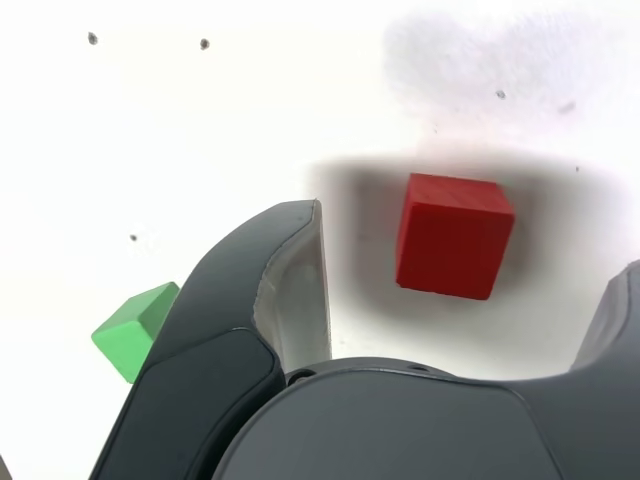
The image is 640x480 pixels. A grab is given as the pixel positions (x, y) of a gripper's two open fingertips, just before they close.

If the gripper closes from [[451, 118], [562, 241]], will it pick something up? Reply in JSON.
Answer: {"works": false, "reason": "slips"}

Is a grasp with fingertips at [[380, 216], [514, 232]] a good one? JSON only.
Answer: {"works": true}

